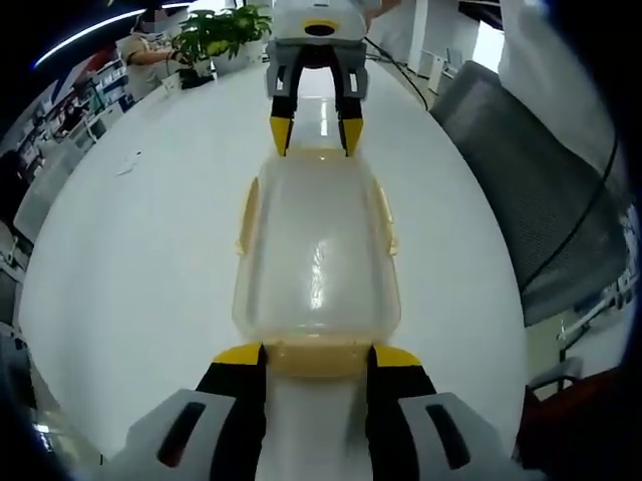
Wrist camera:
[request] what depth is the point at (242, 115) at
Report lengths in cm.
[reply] 30.3
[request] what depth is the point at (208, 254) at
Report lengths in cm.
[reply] 17.6
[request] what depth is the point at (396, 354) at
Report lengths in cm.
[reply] 9.1
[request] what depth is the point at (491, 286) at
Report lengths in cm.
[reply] 16.0
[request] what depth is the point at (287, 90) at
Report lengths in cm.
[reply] 15.6
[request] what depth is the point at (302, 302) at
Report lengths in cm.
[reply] 14.8
